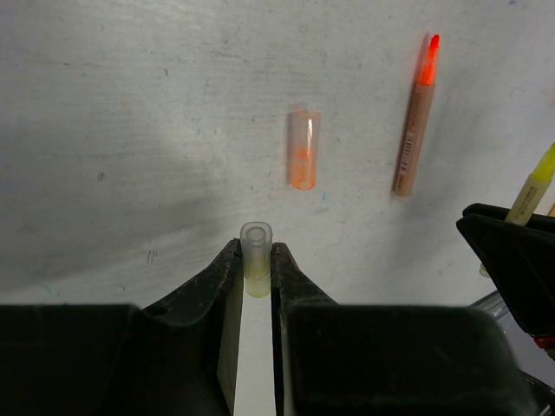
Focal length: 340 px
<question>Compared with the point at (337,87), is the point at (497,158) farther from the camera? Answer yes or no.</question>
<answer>Yes</answer>
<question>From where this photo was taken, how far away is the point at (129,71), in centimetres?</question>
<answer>11.7 centimetres</answer>
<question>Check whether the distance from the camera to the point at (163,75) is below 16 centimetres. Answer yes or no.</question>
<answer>Yes</answer>
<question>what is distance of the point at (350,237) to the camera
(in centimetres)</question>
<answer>23.9 centimetres</answer>
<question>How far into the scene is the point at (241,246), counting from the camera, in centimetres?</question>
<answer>13.7 centimetres</answer>
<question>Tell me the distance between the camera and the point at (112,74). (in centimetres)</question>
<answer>11.5 centimetres</answer>
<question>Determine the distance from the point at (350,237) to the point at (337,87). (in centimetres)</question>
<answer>10.7 centimetres</answer>
